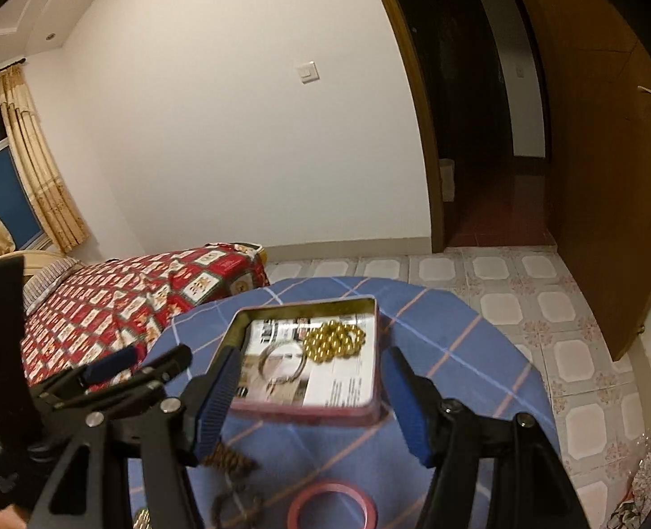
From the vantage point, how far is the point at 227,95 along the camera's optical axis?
1.203 meters

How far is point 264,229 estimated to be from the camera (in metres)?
1.675

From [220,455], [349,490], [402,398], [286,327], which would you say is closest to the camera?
[402,398]

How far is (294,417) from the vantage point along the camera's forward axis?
9.50 inches

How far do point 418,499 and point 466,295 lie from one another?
1.122 meters

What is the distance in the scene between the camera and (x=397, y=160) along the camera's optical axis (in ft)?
4.023

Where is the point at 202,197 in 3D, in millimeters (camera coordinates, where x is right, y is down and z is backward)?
(-796, -454, -1642)

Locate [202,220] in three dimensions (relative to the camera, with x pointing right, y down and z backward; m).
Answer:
(-0.850, -0.314, -1.761)

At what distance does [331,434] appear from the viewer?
0.238 m

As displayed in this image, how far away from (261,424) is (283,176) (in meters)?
1.349

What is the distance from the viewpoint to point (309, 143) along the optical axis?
128.7 centimetres

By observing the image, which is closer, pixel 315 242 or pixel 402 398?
pixel 402 398

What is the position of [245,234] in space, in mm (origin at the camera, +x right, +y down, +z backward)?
(-518, -199, -1742)

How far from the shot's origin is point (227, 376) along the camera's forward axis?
0.286ft

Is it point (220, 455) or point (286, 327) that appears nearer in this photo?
point (220, 455)

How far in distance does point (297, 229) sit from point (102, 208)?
1778mm

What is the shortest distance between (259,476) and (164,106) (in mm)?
1865

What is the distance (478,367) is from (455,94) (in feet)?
9.128

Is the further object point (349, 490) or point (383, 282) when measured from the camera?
point (383, 282)

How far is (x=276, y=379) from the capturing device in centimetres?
31.2

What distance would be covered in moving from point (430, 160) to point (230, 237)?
4.376 feet

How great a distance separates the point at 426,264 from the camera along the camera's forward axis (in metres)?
1.394

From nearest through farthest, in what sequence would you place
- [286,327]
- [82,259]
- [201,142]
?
1. [286,327]
2. [201,142]
3. [82,259]
